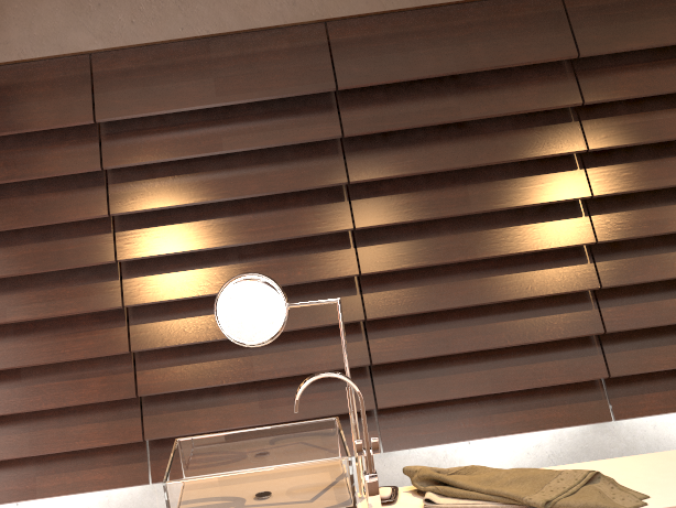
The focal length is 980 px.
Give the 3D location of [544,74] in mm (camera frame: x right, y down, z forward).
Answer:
(843, -734, 4088)

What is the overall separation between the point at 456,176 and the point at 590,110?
62 cm

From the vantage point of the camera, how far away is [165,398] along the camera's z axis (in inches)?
161

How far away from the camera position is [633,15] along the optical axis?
409 centimetres

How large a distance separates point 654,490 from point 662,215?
6.92ft

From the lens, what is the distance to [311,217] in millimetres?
4019

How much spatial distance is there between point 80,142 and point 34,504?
1591mm

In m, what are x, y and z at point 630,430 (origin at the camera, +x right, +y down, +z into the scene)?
(1.28, 0.78, 4.36)

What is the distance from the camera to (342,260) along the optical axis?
404 cm

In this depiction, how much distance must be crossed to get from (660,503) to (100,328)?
2.51m

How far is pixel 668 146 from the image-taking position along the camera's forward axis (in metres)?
4.17

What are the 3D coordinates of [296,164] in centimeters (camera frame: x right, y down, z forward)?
(-17, -37, 401)

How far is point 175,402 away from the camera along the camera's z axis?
4075mm

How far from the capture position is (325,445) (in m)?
2.42

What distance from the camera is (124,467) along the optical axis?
4.05m

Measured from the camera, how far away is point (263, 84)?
3950 mm

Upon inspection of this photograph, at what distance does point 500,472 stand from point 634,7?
2477 millimetres

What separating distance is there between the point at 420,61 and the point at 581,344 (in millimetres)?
1373
